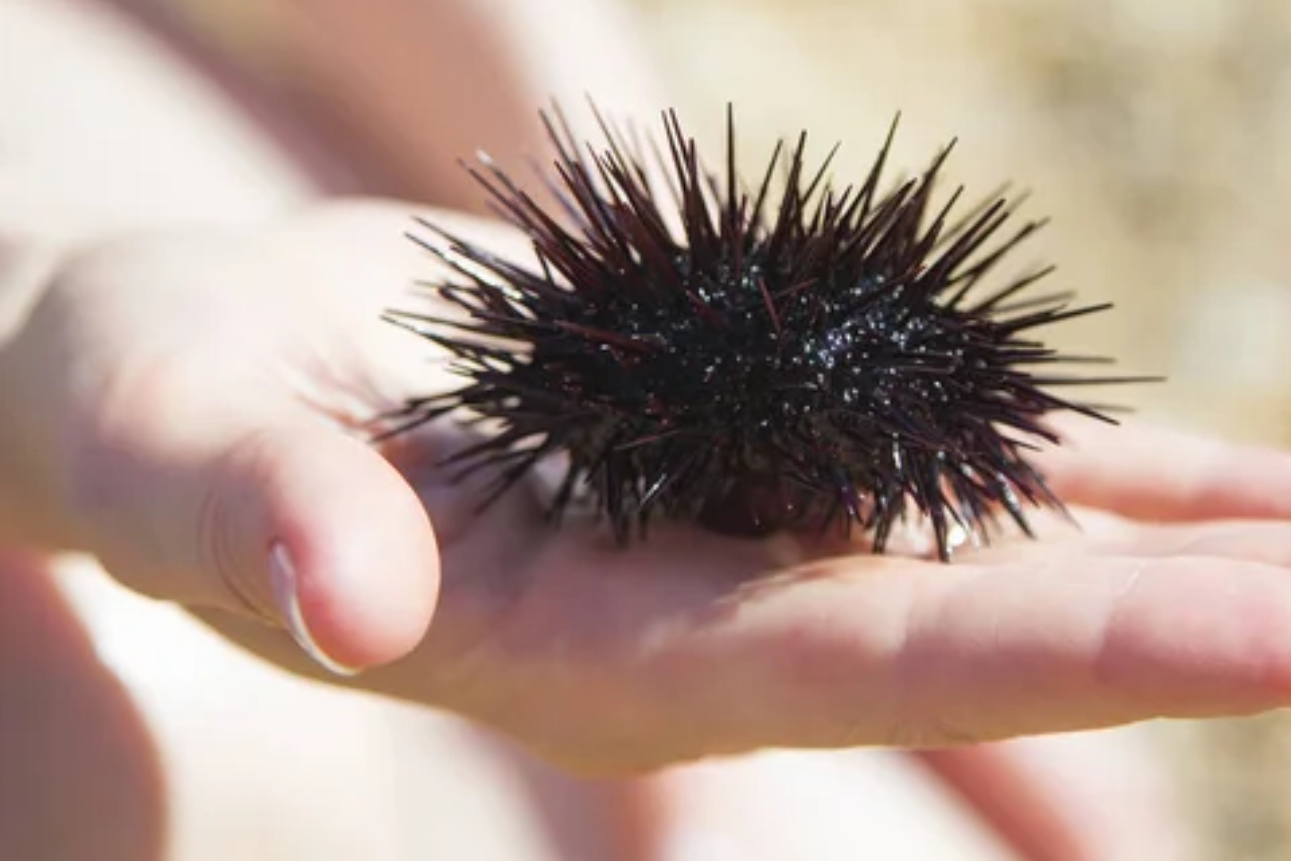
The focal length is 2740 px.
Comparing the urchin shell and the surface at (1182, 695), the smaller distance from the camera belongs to the surface at (1182, 695).
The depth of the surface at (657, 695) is twenty-eight centimetres.
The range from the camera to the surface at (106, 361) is twenty-eight centimetres.
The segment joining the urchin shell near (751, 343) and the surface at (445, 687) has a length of five centimetres.
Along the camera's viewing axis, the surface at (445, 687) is twenty-nine centimetres out.
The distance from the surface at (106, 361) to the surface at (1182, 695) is eleven centimetres.
